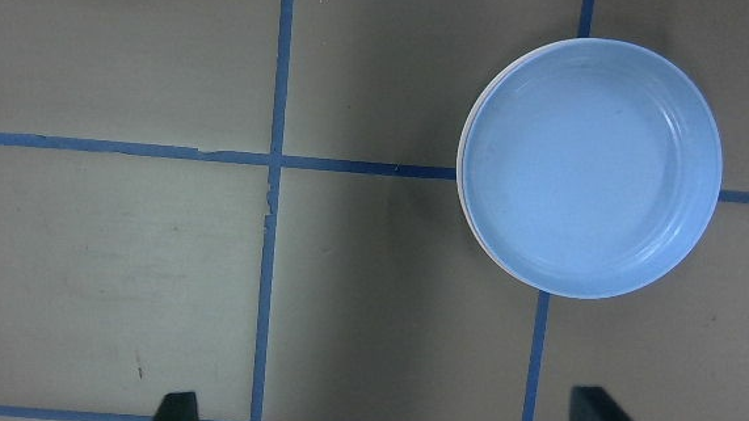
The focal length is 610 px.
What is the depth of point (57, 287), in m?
0.518
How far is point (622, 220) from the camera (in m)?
0.516
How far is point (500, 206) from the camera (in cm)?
50.9
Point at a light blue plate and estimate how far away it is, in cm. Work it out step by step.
Position in the image: (589, 155)
Opposite edges: (458, 157), (720, 179)
Apparent size = √((720 - 458)² + (179 - 157)²) = 263 px
True size ≈ 20.9 cm
Depth = focal length × true size / apparent size = 610 × 20.9 / 263 = 48.5 cm
